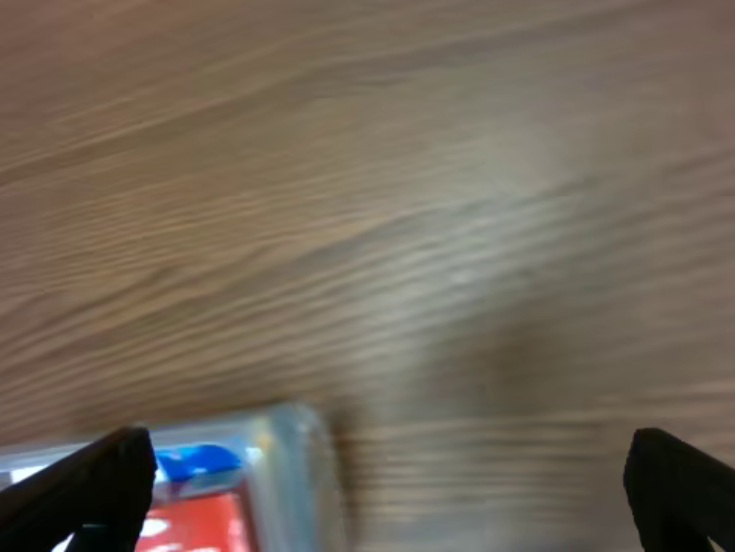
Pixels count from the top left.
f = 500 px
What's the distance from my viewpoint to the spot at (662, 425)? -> About 10.1 in
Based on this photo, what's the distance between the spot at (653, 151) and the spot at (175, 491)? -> About 12.0 in
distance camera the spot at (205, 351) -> About 12.6 in
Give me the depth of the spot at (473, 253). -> About 11.0 in
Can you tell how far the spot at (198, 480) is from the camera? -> About 10.4 in
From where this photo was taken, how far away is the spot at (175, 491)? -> About 10.0 in
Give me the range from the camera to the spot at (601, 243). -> About 10.4 in
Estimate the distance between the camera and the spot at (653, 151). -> About 10.2 in
